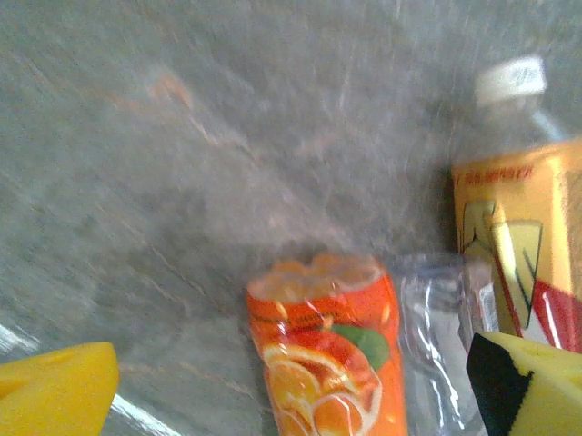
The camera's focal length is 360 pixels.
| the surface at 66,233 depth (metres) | 0.155 |
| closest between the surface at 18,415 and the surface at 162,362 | surface at 18,415 |
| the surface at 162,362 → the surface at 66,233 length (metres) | 0.073 |
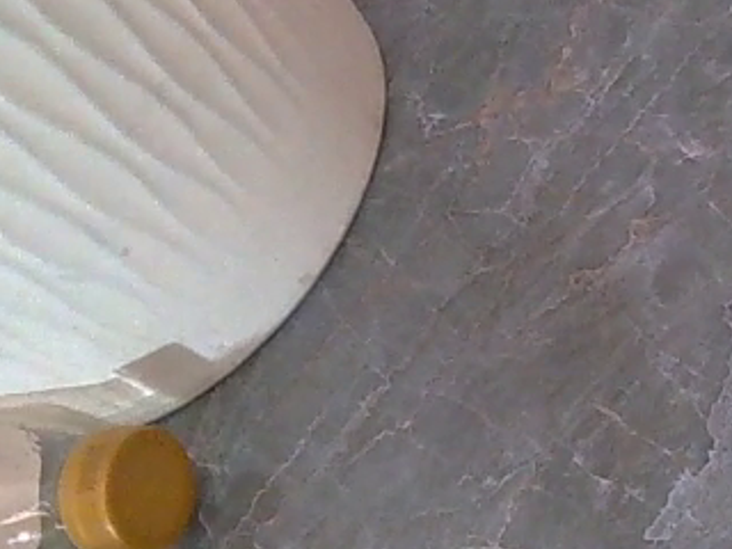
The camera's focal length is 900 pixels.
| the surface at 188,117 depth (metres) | 0.263 |
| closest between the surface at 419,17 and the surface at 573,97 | surface at 573,97 |
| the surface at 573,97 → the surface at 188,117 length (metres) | 0.122 |
